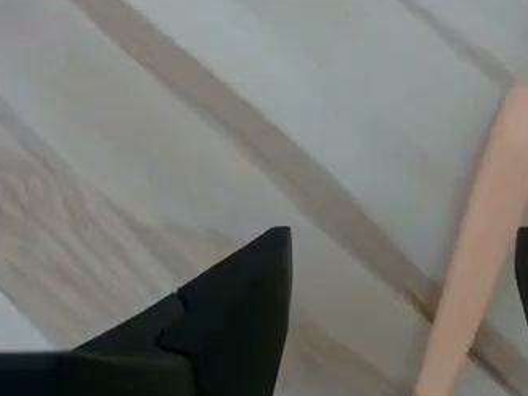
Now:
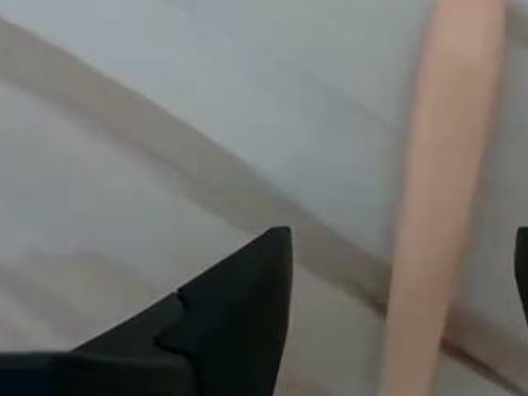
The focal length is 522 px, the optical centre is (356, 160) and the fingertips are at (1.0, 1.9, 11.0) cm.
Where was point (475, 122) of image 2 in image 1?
[522, 192]
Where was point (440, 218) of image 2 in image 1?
[485, 257]
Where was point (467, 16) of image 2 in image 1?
[527, 116]
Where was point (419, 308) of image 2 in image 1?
[459, 320]
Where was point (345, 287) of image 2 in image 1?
[404, 296]
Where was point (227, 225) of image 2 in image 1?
[312, 226]
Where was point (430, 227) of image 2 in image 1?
[477, 262]
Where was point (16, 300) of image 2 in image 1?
[152, 255]
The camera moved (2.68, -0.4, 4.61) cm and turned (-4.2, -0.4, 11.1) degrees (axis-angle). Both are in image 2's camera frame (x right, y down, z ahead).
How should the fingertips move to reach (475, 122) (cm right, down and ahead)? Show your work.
Match in image 1: (522, 192)
Lens distortion: small
With the camera's turn undone = (522, 192) rotated by (4.2, 0.4, -11.1) degrees = (525, 121)
Shift in x = 525 − 475 = 50 px
Pixels from centre = 525 − 356 = 169 px
Depth = (focal length × move right − pixels from centre × move ahead) ÷ shift = (522 × 2.68 − 169 × 4.61) ÷ 50 = (1398.96 − 779.09) ÷ 50 = 619.87 ÷ 50 = 12.4 cm
Right of the camera = (x − centre x) × depth ÷ focal length = (475 − 356) × 12.4 ÷ 522 = 2.8 cm
Down from the camera = (y − centre y) × depth ÷ focal length = (122 − 160) × 12.4 ÷ 522 = -0.9 cm
Offset = (right, down, depth) − fingertips = (2.8, -0.9, 12.4) − (1.0, 1.9, 11.0) = (1.8, -2.8, 1.4) cm
Between the fingers? no
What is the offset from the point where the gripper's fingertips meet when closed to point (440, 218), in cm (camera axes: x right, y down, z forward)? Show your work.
Match in image 1: (485, 257)
Lens distortion: small
With the camera's turn undone = (485, 257) rotated by (4.2, 0.4, -11.1) degrees = (500, 192)
Shift in x = 500 − 440 = 60 px
Pixels from centre = 500 − 356 = 144 px
Depth = (focal length × move right − pixels from centre × move ahead) ÷ shift = (522 × 2.68 − 144 × 4.61) ÷ 60 = (1398.96 − 663.84) ÷ 60 = 735.12 ÷ 60 = 12.3 cm
Right of the camera = (x − centre x) × depth ÷ focal length = (440 − 356) × 12.3 ÷ 522 = 2.0 cm
Down from the camera = (y − centre y) × depth ÷ focal length = (218 − 160) × 12.3 ÷ 522 = 1.4 cm
Offset = (right, down, depth) − fingertips = (2.0, 1.4, 12.3) − (1.0, 1.9, 11.0) = (1.0, -0.5, 1.3) cm
Between the fingers? maybe
